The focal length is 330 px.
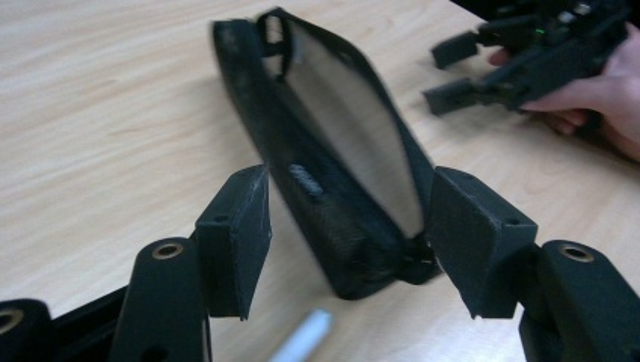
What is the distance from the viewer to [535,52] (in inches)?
9.03

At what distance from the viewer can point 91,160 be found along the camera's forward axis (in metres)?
0.23

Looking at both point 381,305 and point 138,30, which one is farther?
point 138,30

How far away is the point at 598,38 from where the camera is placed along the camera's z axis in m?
0.21

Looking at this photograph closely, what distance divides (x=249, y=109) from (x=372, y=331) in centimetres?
14.5

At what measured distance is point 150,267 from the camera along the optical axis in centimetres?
6.4

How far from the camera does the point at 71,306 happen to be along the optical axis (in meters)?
0.17

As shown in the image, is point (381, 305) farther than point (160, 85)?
No

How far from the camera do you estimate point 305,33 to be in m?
0.22

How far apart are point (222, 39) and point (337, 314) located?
187 mm

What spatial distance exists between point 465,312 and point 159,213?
0.20m

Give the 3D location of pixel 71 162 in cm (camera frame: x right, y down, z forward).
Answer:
(-17.0, -1.3, 22.2)

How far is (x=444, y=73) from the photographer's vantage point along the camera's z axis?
326 millimetres

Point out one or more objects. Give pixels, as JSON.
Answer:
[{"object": "long black mesh zip pouch", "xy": [332, 162]}]

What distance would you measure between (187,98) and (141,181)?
0.09 metres

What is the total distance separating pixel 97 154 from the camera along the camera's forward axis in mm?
228

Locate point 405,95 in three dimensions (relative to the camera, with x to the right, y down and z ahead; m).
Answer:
(0.078, -0.078, 0.299)

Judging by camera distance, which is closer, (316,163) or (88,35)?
(316,163)
